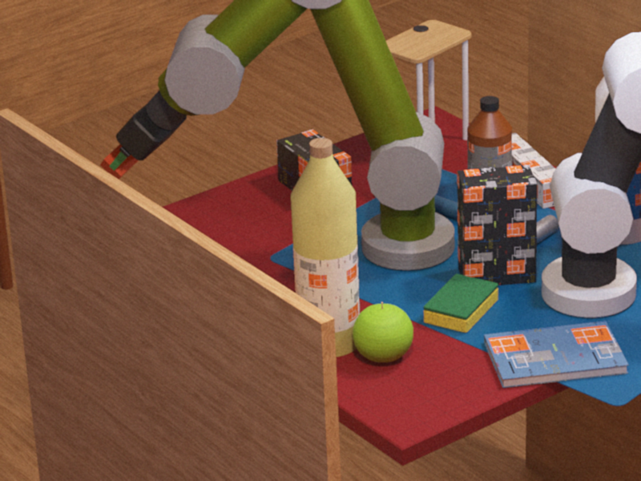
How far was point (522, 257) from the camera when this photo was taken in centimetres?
328.5

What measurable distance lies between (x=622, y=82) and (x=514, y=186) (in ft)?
0.86

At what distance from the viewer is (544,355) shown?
122.17 inches

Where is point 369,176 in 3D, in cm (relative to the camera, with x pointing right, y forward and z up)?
(7.2, 329.2, 9.3)

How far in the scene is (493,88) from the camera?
19.336 feet

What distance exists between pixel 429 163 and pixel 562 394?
104.9cm

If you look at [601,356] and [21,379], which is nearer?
[601,356]

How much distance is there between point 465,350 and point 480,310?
0.09 m

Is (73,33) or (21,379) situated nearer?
(21,379)

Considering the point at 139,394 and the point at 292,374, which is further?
the point at 139,394

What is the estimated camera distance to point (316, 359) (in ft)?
9.16

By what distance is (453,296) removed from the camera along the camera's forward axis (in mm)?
3227

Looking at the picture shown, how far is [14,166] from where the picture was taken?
3329 mm

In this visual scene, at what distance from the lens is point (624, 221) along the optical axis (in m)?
3.15

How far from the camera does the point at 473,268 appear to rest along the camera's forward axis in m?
3.29

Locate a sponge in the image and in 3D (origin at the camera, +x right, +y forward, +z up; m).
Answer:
[461,303], at (0.199, 3.209, -0.089)

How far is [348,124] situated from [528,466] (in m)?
1.59

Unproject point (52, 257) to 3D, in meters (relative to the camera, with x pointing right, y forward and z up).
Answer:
(-0.394, 3.325, -0.025)
